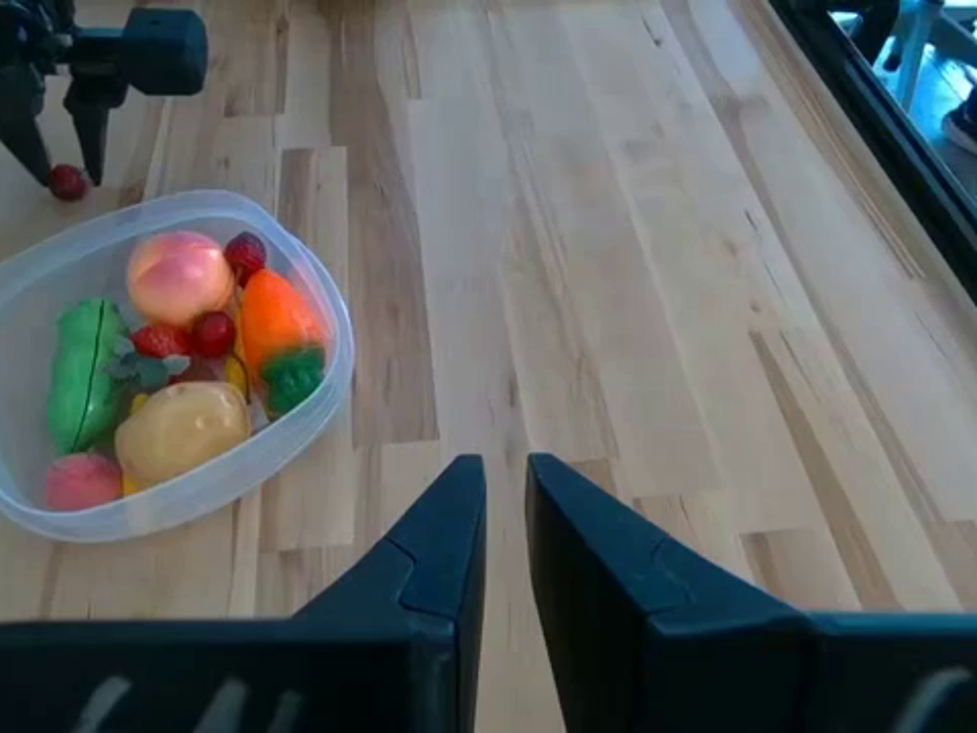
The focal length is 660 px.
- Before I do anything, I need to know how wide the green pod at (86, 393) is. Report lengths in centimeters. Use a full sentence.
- A grasp on the green pod at (86, 393) requires a jaw opening of about 3.3cm.
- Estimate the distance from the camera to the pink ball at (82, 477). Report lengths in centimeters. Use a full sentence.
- The pink ball at (82, 477) lies at roughly 28.7cm from the camera.
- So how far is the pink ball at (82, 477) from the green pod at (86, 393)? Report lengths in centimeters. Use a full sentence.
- distance from the pink ball at (82, 477) to the green pod at (86, 393) is roughly 4.3cm
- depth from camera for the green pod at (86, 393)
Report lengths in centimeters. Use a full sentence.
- Seen from the camera, the green pod at (86, 393) lies at a depth of 30.9cm.
